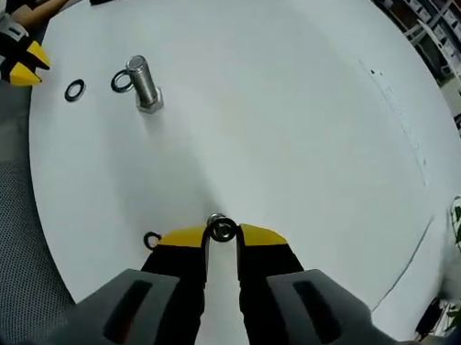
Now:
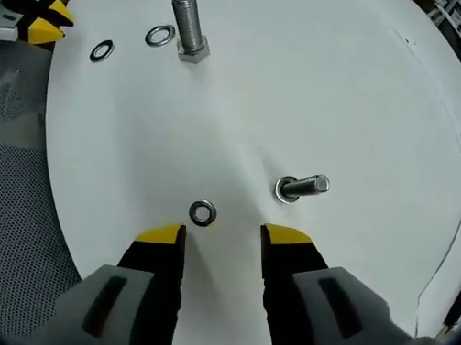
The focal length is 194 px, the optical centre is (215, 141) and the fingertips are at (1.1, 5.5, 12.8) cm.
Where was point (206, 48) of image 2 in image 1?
[160, 101]
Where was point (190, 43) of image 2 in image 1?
[145, 97]
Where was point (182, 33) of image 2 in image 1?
[139, 89]
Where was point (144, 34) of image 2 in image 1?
[111, 77]
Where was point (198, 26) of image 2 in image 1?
[152, 84]
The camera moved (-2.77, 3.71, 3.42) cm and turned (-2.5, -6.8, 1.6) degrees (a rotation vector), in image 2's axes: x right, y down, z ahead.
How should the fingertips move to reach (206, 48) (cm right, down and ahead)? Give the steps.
In image 1: (160, 101)
Lens distortion: too large to triangulate
Depth by eye ≈ 16.9 cm
Right of the camera ≈ -0.9 cm
Down from the camera ≈ -8.8 cm
From the fingertips = (right, down, depth) - fingertips = (-0.9, -8.8, 16.9) - (1.1, 5.5, 12.8) = (-2.0, -14.3, 4.1) cm
If I closed now, would that point be between the fingertips? no
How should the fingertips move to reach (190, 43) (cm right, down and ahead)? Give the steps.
In image 1: (145, 97)
Lens distortion: too large to triangulate
Depth by eye ≈ 15.8 cm
Right of the camera ≈ -2.3 cm
Down from the camera ≈ -8.9 cm
From the fingertips = (right, down, depth) - fingertips = (-2.3, -8.9, 15.8) - (1.1, 5.5, 12.8) = (-3.4, -14.4, 3.0) cm
If I closed now, would that point be between the fingertips? no
